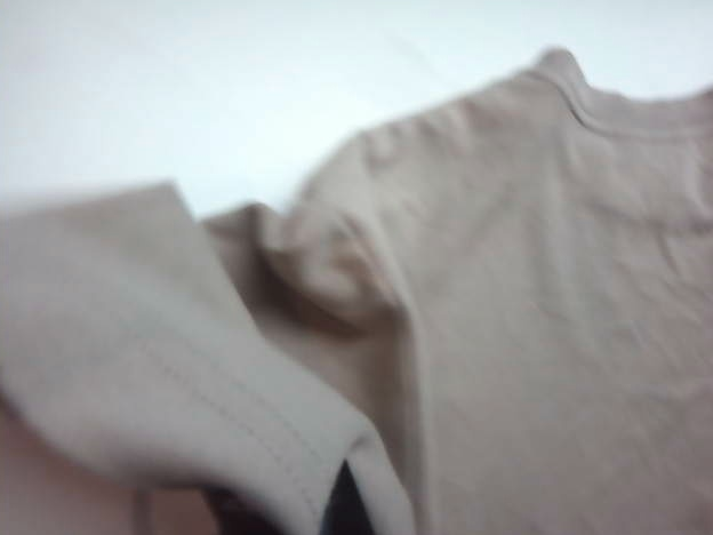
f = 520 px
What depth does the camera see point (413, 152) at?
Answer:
22.7 cm
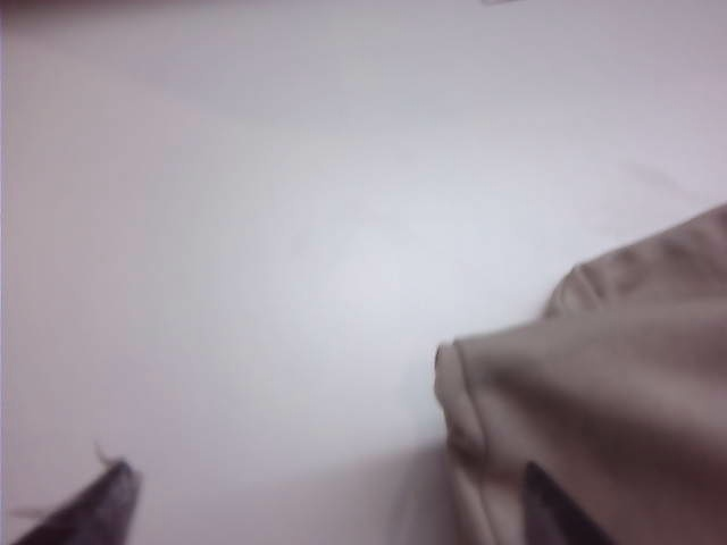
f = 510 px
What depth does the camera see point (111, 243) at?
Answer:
21.9 cm
